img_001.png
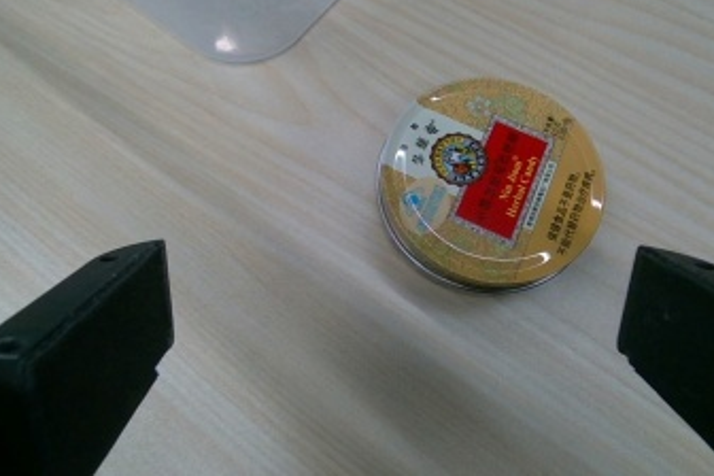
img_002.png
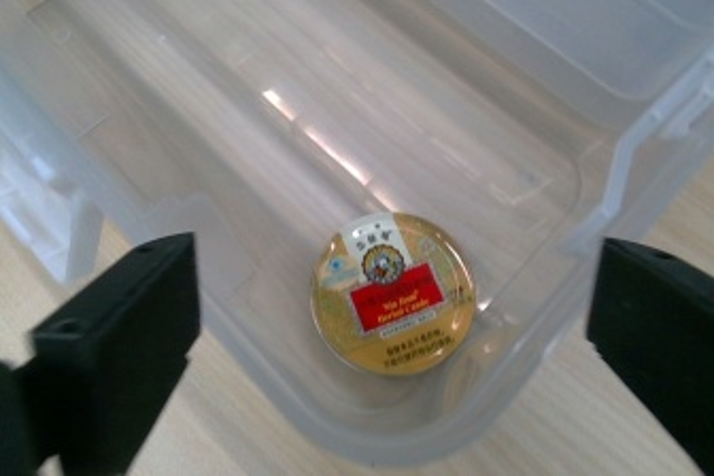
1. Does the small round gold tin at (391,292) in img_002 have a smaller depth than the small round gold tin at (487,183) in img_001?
No
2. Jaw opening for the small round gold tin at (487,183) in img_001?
0.070 m
